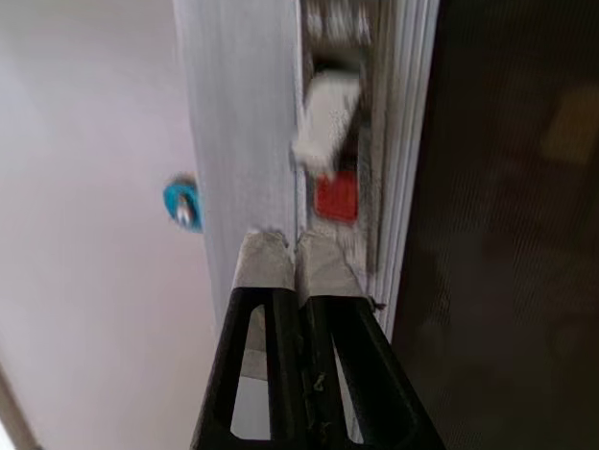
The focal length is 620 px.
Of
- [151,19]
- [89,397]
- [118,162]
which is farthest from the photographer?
[89,397]

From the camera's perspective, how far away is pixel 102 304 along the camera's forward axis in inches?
28.20

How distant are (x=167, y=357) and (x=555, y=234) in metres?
0.459

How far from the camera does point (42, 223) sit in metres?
0.675

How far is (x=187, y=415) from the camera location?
776 millimetres

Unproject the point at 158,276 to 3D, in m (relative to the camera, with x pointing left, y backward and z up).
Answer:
(0.145, -0.625, -0.053)

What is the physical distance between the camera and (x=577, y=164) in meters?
0.388

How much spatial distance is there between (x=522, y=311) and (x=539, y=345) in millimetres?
33

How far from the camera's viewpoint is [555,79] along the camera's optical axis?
1.203 ft

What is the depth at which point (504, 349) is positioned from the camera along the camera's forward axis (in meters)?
0.494

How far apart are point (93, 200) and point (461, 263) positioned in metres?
0.354

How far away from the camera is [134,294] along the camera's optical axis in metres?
0.668

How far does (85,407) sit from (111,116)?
56.7 cm

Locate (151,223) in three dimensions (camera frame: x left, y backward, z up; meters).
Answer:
(0.142, -0.583, 0.001)

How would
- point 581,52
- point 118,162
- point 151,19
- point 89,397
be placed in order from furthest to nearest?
point 89,397, point 118,162, point 151,19, point 581,52

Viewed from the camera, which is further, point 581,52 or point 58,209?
point 58,209

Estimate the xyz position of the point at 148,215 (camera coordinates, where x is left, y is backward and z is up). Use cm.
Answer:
(14.4, -57.7, 0.9)

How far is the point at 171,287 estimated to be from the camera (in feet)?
2.058

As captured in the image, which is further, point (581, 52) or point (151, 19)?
point (151, 19)

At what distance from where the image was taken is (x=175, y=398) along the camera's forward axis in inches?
29.89

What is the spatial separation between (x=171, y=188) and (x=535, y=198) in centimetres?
28.1

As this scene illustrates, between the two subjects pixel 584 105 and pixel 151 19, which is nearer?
pixel 584 105

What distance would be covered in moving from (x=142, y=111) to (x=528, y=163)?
0.291 m
